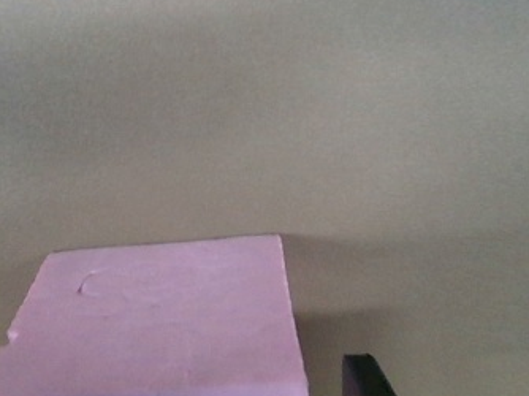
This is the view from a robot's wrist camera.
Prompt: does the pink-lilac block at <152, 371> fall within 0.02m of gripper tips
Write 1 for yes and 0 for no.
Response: 0

